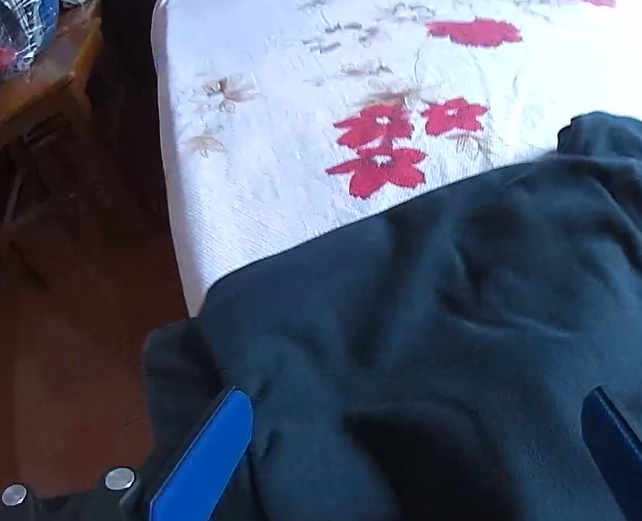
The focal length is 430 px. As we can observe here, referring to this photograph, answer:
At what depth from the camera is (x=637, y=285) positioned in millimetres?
153

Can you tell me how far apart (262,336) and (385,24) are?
1.265ft

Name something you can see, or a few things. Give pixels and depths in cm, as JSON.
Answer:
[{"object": "dark pants", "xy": [589, 297], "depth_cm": 15.1}, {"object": "bed", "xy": [289, 40], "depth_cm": 40.8}]

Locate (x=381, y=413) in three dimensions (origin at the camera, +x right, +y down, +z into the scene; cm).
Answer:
(1.9, 5.2, 13.9)

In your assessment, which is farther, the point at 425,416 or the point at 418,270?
the point at 418,270

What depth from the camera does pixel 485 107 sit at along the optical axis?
0.289m

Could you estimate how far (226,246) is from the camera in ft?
0.790

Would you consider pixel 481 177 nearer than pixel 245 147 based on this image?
Yes

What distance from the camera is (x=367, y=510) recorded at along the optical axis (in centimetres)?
12.1

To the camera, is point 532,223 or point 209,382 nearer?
point 209,382

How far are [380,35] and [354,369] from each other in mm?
359

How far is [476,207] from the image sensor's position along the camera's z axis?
0.186 meters

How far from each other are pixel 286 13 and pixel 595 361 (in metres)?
0.499

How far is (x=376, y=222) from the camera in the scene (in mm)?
189

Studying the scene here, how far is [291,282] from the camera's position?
0.554 feet

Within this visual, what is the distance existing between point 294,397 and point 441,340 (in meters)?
0.058

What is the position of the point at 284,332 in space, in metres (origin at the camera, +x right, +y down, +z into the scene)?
(-0.014, 0.026, 0.157)

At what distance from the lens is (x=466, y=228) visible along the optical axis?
0.181 meters
